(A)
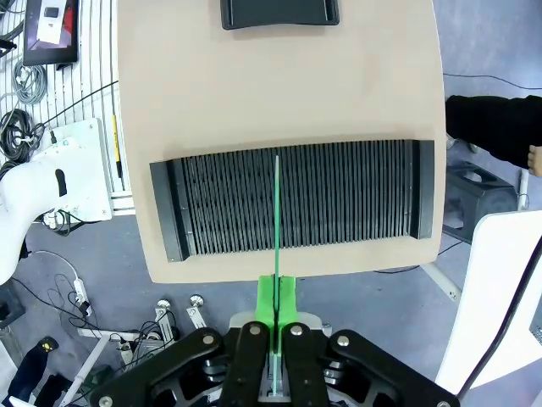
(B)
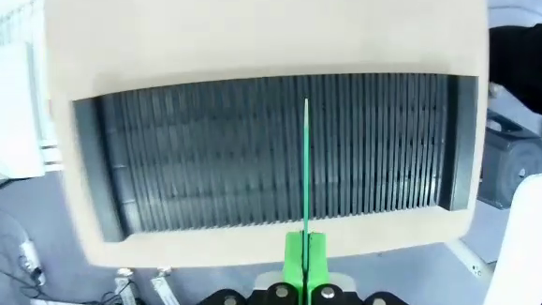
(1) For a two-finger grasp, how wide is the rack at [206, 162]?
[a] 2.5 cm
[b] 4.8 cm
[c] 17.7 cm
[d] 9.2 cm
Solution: [c]
